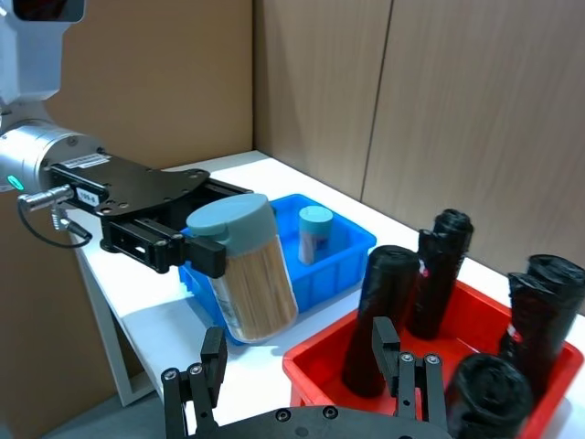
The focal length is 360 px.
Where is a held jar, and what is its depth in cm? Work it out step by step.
Position in the image: (247, 267)
Opposite edges: (222, 199), (275, 333)
Size in the image = √((275 - 222)² + (333 - 199)²) = 144 px
Physical size ≈ 8.8 cm
Distance from the camera = focal length · physical size / size in the image = 360 · 8.8 / 144 = 22.0 cm
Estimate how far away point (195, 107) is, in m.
0.827
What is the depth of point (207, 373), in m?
0.141
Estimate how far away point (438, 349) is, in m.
0.420
